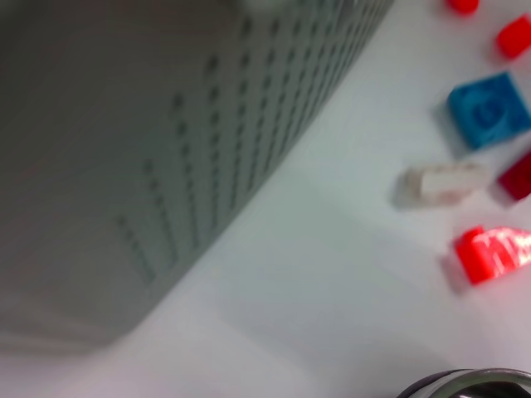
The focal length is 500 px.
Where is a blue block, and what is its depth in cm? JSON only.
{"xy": [487, 107], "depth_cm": 25.5}
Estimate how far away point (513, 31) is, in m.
0.267
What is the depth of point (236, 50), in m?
0.097
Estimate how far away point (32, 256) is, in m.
0.084
